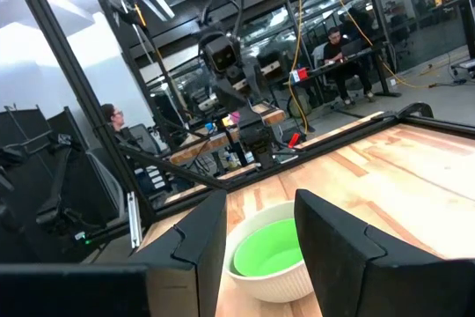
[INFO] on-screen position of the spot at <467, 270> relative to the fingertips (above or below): below
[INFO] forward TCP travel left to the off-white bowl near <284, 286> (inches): 5
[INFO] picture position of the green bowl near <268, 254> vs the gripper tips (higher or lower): lower
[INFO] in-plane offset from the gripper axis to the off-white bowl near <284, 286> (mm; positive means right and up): [+34, -164]
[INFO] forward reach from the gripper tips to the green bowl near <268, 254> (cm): 24
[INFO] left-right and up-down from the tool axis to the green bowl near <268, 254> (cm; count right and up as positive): [+3, -21]
